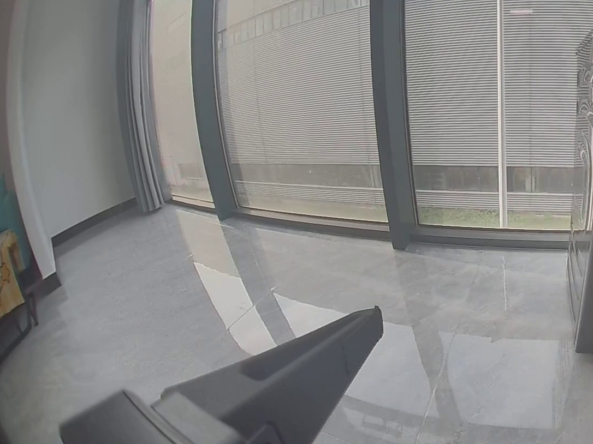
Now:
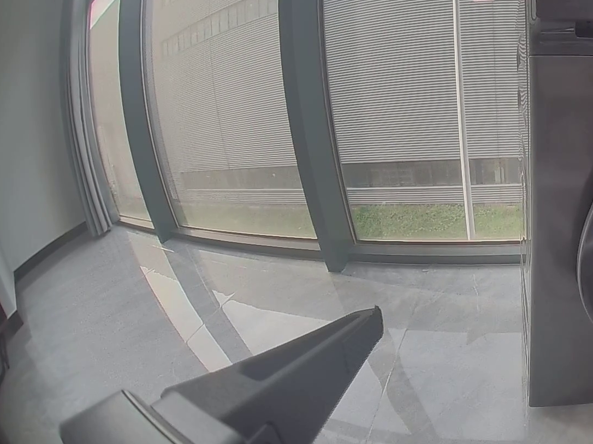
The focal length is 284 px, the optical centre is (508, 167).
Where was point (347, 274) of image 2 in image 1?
[410, 252]
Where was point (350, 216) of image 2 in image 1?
[416, 202]
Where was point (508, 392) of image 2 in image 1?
[557, 344]
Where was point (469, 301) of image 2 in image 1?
[521, 276]
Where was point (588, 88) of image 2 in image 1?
out of view
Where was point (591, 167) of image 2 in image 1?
out of view
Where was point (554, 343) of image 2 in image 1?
out of view
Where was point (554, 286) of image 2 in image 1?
out of view
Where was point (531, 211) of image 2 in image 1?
out of view
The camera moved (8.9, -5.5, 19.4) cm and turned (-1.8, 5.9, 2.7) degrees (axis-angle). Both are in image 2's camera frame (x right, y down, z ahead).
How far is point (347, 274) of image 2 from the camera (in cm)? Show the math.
In image 1: (410, 252)
Lens distortion: too large to triangulate
Depth ~ 100.4 cm
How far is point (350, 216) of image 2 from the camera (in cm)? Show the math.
In image 1: (416, 202)
Lens distortion: too large to triangulate
Depth ~ 108.7 cm
